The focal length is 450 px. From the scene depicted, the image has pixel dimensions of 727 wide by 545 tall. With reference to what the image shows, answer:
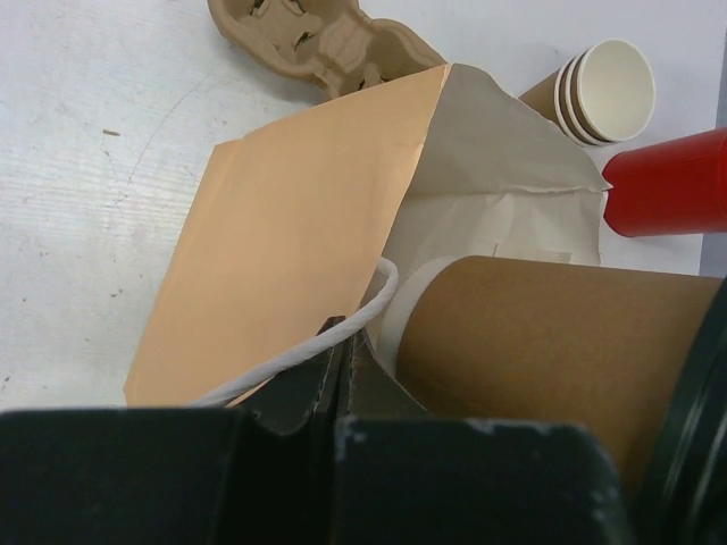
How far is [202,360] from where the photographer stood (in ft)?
0.695

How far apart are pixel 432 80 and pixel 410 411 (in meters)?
0.113

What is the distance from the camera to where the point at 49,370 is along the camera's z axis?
352 millimetres

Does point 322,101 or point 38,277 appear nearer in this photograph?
point 38,277

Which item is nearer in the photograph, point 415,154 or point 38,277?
point 415,154

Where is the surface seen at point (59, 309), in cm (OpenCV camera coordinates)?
(-24.1, 2.5, 35.3)

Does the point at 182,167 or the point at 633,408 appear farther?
the point at 182,167

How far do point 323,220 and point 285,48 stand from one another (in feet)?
0.942

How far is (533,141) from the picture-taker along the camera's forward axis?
193 millimetres

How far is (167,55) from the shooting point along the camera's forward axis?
1.217ft

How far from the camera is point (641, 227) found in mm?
506

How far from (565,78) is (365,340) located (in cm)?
37.3

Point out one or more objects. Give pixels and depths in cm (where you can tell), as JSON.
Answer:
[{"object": "takeout coffee", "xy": [545, 329], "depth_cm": 10.8}, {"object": "paper bag", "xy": [295, 227], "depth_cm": 18.3}, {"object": "white cord handle", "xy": [334, 336]}]

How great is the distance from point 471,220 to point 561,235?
0.167 feet

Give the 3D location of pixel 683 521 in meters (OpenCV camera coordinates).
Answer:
(0.055, 0.042, 0.076)

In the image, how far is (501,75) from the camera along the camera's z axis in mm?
478

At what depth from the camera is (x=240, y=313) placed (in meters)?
0.196

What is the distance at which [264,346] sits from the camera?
174mm
